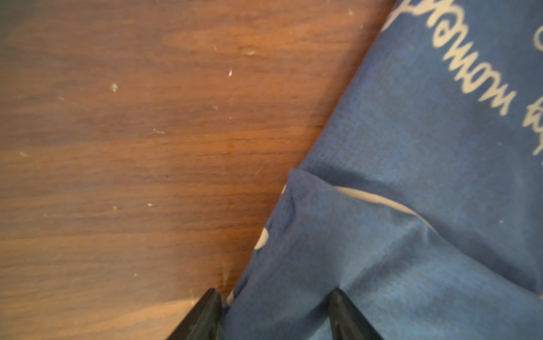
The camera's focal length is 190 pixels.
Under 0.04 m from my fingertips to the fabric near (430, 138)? no
